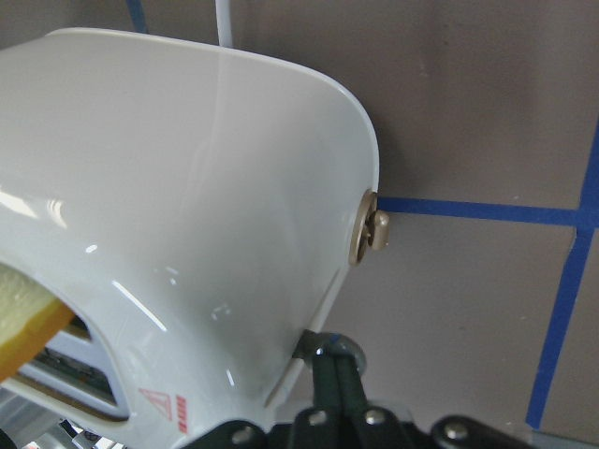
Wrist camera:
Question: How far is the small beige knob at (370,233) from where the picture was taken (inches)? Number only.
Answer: 8.1

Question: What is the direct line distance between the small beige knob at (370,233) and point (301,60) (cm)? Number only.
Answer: 10.0

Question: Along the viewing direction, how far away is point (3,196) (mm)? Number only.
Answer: 129

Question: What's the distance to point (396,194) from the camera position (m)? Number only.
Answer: 0.256

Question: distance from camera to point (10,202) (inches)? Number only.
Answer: 5.0

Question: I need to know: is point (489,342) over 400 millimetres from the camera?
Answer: Nope.

